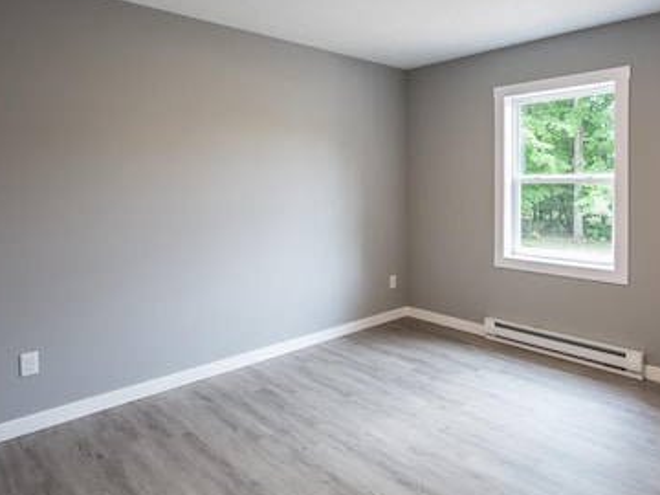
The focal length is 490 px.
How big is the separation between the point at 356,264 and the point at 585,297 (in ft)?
6.37

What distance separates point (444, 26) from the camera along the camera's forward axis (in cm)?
330

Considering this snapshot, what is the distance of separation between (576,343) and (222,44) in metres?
3.37

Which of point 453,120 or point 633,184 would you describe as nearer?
point 633,184

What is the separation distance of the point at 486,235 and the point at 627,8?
6.60 ft

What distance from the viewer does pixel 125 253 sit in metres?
3.23

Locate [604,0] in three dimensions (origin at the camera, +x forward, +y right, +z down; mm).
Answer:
(2705, 1692, -1519)

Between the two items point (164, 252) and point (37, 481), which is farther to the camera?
point (164, 252)

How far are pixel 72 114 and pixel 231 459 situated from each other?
2084mm

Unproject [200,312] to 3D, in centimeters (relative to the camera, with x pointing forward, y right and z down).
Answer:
(358, -86, 42)

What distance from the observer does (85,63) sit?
116 inches

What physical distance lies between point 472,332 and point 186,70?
10.3 ft

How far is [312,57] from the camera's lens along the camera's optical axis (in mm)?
3969

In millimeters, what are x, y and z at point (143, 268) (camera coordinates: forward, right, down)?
(3304, -1149, 111)

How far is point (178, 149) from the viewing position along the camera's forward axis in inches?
132

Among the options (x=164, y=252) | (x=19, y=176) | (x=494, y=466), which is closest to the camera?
(x=494, y=466)

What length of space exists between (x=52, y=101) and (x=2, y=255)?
868 millimetres

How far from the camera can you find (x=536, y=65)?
358cm

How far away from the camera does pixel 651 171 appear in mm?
3054

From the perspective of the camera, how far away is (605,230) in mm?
3429

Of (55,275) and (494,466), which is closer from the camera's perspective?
(494,466)

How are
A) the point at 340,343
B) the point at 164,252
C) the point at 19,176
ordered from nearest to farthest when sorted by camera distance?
the point at 19,176 < the point at 164,252 < the point at 340,343

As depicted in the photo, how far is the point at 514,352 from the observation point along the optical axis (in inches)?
150
